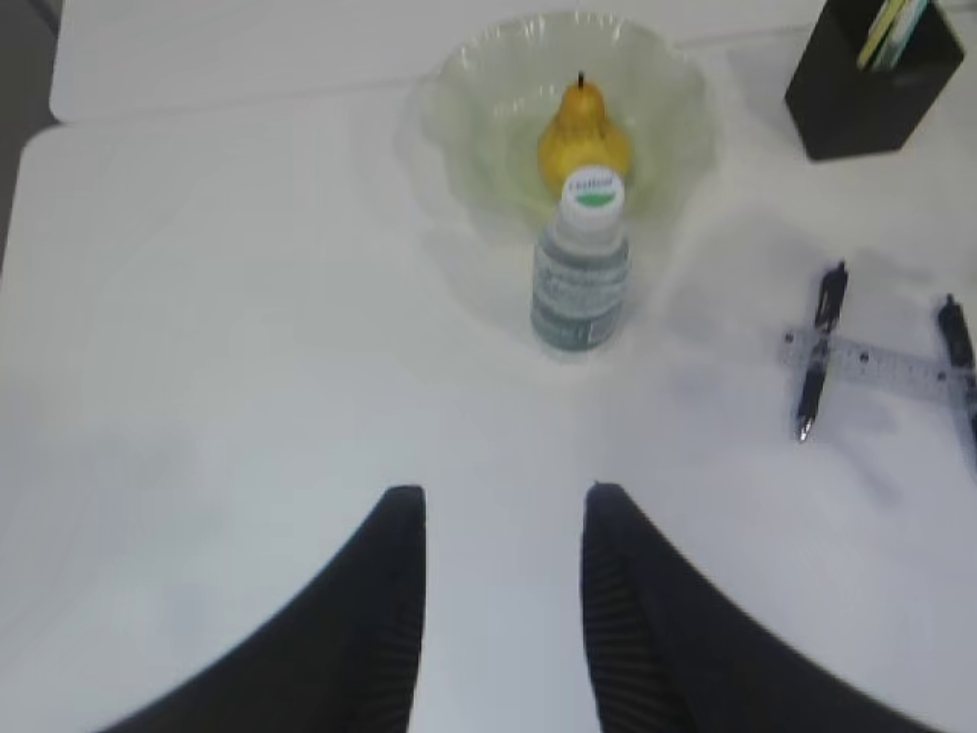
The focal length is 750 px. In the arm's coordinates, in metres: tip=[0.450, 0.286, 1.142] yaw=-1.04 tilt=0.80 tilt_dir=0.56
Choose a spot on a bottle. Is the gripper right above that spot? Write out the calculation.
Bottle: at (582, 263)
Spot straight below the gripper: (507, 654)
Gap right in the image ≈ 0.041 m
Gap up in the image ≈ 0.197 m
Image right, in the arm's axes = (cos(yaw), sin(yaw)) = (cos(-1.04), sin(-1.04)) = (0.506, -0.862)
Image up, in the arm's axes = (-sin(yaw), cos(yaw)) = (0.862, 0.506)
Move = gap right × image right + gap up × image up = 0.041 × (0.506, -0.862) + 0.197 × (0.862, 0.506) = (0.191, 0.064) m
Goal = tip + move = (0.450, 0.286) + (0.191, 0.064) = (0.641, 0.350) m
Distance to move = √(0.191² + 0.064²) = 0.201 m
Lined up (within 0.02 m)? 0.201 ≥ 0.02, so no
